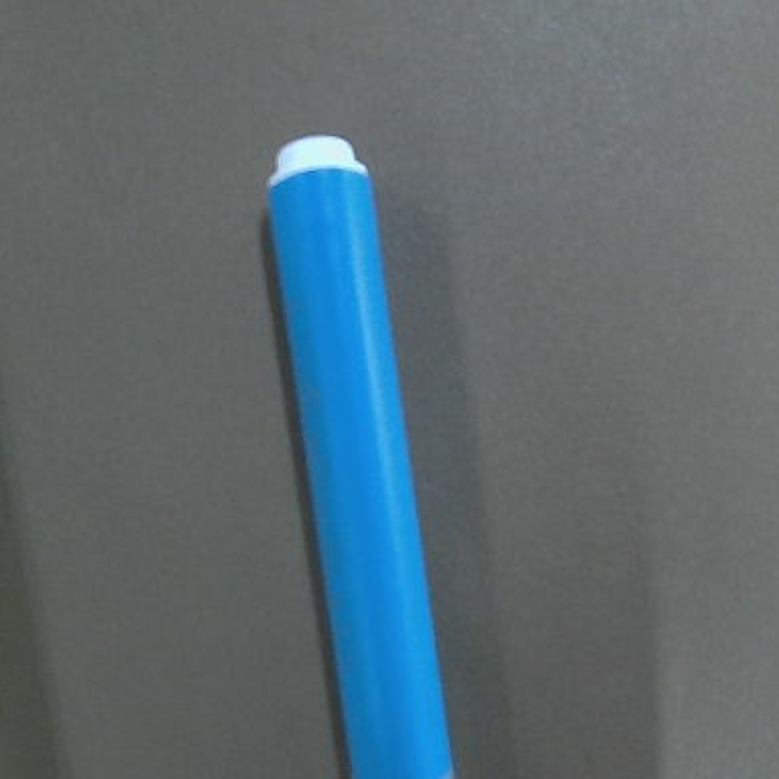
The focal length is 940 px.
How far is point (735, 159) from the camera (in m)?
0.152
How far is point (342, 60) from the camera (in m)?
0.150
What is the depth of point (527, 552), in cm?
15.2
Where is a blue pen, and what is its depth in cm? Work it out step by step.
Location: (356, 533)
Opposite edges: (317, 549), (420, 534)
Span in the image = √((420 - 317)² + (549 - 534)²) = 104 px
Actual span ≈ 1.6 cm
Distance = focal length × actual span / span in the image = 940 × 1.6 / 104 = 14.5 cm
